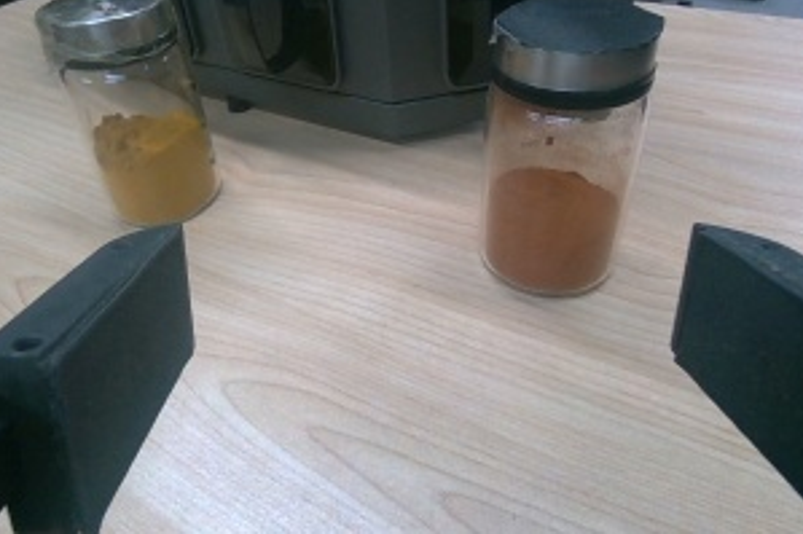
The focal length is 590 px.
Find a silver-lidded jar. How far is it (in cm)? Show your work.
Position in the image: (132, 97)
Endpoints: (82, 119), (193, 87)
Apparent size = √((193 − 82)² + (119 − 87)²) = 116 px
Real size ≈ 5.6 cm
Distance from the camera = focal length × real size / apparent size = 590 × 5.6 / 116 = 28.5 cm
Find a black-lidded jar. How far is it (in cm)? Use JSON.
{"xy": [568, 143], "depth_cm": 21.9}
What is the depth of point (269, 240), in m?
0.31
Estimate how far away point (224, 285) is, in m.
0.28
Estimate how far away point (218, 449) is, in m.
0.21
